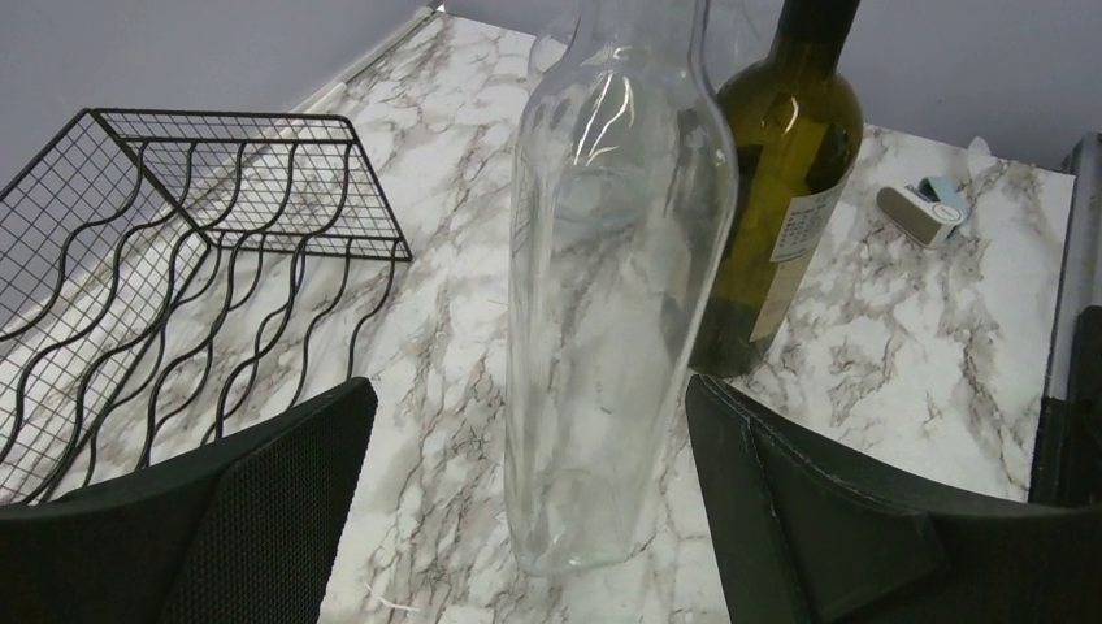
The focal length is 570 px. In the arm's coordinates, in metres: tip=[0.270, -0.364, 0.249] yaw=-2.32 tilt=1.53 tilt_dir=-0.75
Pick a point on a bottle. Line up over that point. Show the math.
Bottle: at (790, 107)
Going straight down, the gripper lands at: (569, 589)
Offset right in the picture ≈ 0.109 m
Offset up in the picture ≈ 0.144 m
Picture right, in the arm's axes = (cos(yaw), sin(yaw)) = (cos(-2.32), sin(-2.32)) = (-0.681, -0.732)
Picture up, in the arm's axes = (-sin(yaw), cos(yaw)) = (0.732, -0.681)
Move = offset right · picture right + offset up · picture up = 0.109 · (-0.681, -0.732) + 0.144 · (0.732, -0.681) = (0.031, -0.178) m
Goal = tip + move = (0.270, -0.364) + (0.031, -0.178) = (0.301, -0.542) m
Distance to move = √(0.031² + (-0.178)²) = 0.181 m
Lined up to begin with (within 0.02 m)? 0.181 ≥ 0.02, so no
